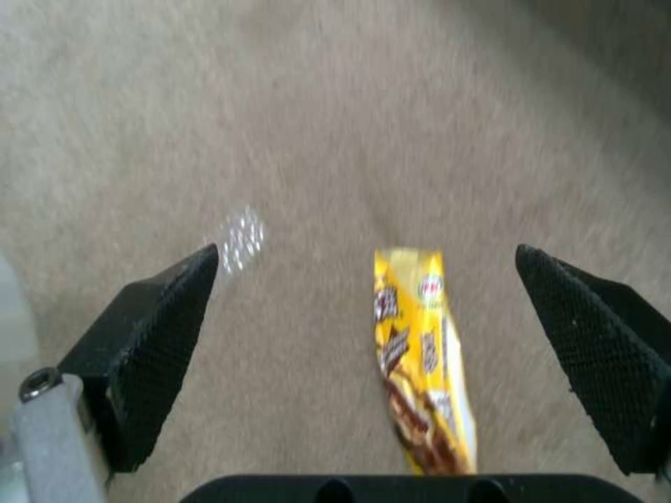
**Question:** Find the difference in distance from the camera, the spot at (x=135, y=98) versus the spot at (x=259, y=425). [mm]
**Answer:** It's 107 millimetres deeper.

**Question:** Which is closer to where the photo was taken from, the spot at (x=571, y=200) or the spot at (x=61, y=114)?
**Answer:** The spot at (x=571, y=200) is the nearer one.

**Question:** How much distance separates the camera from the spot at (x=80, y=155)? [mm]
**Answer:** Maybe 386 millimetres.

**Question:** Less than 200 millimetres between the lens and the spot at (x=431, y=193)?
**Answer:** No.

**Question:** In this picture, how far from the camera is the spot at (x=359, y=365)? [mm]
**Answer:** The camera is 293 millimetres from the spot at (x=359, y=365).

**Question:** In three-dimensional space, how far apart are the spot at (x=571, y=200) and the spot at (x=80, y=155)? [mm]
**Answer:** roughly 515 millimetres

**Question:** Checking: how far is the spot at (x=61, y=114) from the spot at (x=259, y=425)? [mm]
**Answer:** 371 millimetres or so.

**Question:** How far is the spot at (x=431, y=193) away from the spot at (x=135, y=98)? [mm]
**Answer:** I get 347 millimetres.

